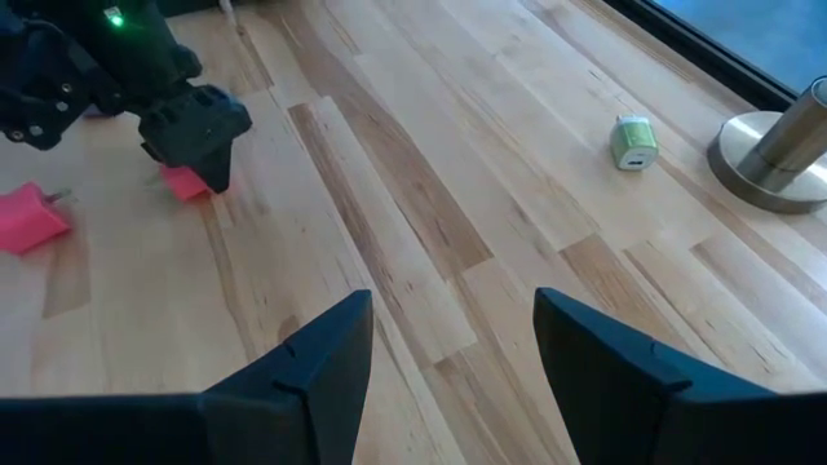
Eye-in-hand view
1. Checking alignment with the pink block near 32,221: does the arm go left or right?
Left.
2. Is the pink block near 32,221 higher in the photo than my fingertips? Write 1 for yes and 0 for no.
1.
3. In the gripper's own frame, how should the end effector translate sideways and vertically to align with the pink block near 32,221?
Left 29.5 cm, then down 4.4 cm.
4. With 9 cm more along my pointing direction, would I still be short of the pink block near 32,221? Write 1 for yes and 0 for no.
1
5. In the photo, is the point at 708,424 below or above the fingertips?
Below.
